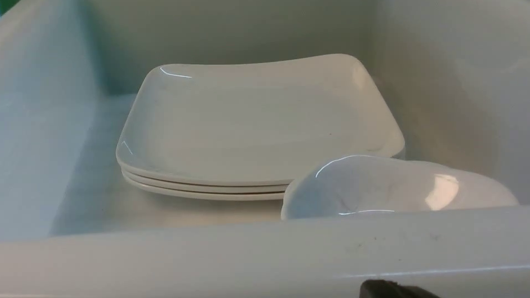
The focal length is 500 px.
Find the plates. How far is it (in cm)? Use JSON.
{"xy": [253, 118], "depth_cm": 48.6}
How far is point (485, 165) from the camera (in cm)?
37.5
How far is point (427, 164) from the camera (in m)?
0.33
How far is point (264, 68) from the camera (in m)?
0.56
